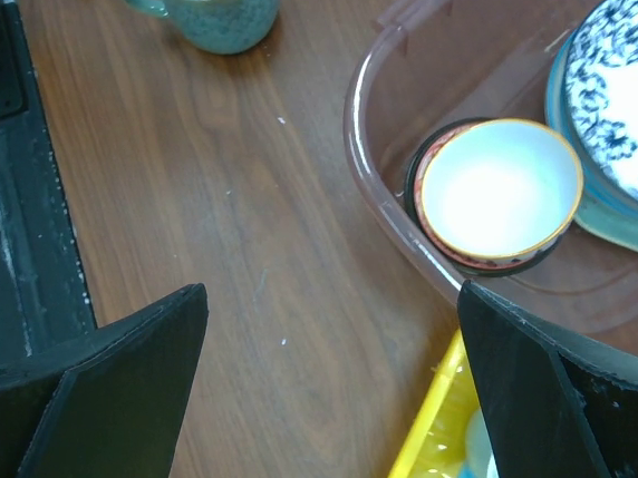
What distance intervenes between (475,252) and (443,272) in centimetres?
8.1

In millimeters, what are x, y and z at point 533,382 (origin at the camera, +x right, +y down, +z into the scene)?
(46, 31, 91)

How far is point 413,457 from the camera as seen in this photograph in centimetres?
31.5

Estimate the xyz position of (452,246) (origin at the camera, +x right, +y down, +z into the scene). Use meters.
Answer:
(0.097, 0.006, 0.315)

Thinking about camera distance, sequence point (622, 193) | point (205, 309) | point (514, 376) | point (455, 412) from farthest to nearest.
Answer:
point (455, 412) > point (622, 193) > point (205, 309) > point (514, 376)

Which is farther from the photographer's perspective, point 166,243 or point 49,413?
point 166,243

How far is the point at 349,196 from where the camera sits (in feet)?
1.364

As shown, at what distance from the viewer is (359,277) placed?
40.2 cm

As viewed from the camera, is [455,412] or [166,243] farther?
[166,243]

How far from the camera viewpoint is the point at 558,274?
1.267ft

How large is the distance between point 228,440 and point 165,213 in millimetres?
217

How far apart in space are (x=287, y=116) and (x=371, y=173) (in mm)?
209

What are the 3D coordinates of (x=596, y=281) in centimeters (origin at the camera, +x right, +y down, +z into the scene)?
(24.9, 3.8, 38.2)

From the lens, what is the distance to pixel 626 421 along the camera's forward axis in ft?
0.202

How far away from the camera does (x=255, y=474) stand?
0.380m

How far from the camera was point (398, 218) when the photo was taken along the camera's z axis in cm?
24.6

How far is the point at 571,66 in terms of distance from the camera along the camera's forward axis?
1.098 ft

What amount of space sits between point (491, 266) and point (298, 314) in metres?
0.175

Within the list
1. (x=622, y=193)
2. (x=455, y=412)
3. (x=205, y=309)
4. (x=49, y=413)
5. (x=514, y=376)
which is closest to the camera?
(x=49, y=413)

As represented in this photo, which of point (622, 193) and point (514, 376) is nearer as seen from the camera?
point (514, 376)

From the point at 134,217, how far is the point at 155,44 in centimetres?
18.6

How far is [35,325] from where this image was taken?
16.32 inches

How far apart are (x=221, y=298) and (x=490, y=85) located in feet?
1.086
